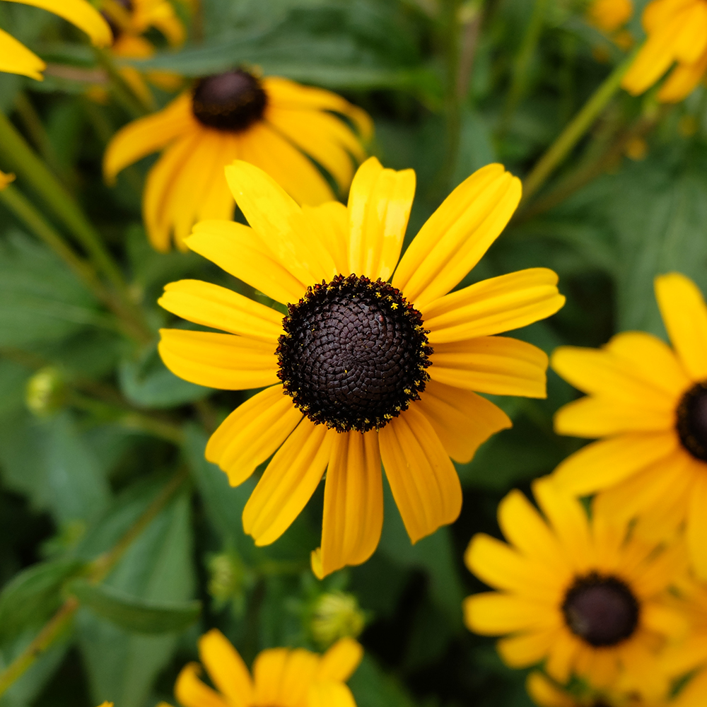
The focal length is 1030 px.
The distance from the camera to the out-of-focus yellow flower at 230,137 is 17.7 centimeters.
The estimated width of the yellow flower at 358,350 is 4.7 centimeters.
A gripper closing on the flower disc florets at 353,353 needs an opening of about 1.8 centimeters.
